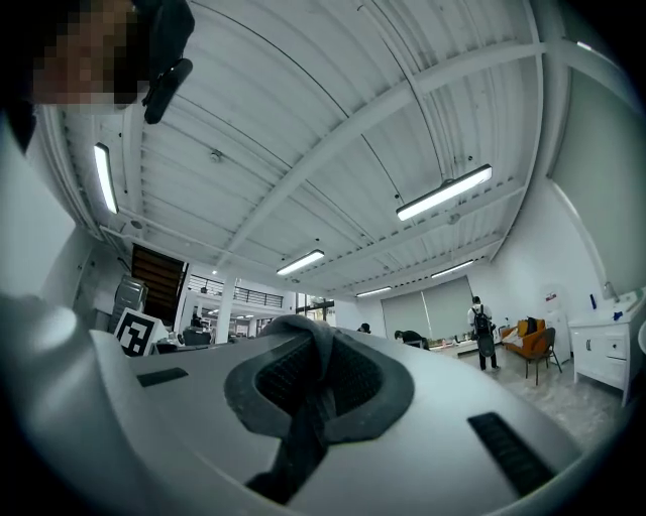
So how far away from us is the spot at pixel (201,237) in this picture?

Close to 2.41 m.

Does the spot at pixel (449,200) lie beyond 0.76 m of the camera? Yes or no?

Yes

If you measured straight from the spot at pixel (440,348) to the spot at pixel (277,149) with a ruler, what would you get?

It's about 6.31 m.

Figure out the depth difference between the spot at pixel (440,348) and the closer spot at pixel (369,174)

About 2.13 m.

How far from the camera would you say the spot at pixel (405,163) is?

About 1.39 m from the camera.

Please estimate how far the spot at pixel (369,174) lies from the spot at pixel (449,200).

1.37 m or so.

